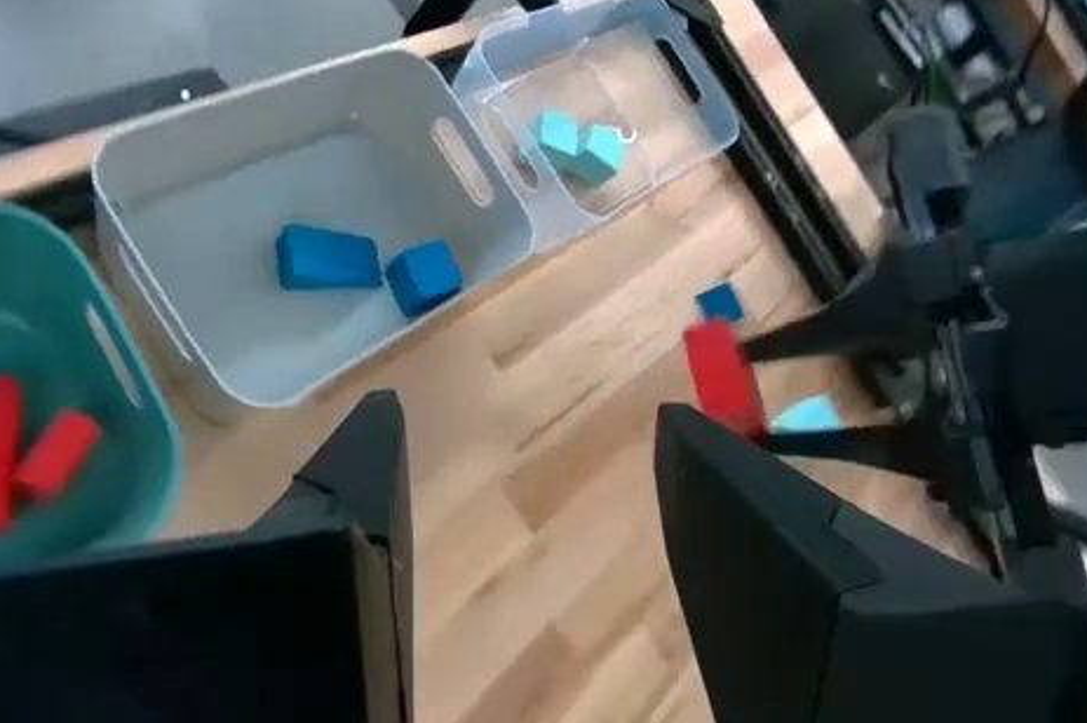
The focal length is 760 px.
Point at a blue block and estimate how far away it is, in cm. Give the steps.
Pixel: (327, 259)
Edges: (278, 257), (376, 257)
Size in the image = 376 - 278 = 98 px
Physical size ~ 5.6 cm
Distance = focal length * physical size / size in the image = 760 * 5.6 / 98 = 43.4 cm
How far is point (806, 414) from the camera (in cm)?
57.9
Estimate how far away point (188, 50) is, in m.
1.341
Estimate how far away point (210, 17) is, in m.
1.385
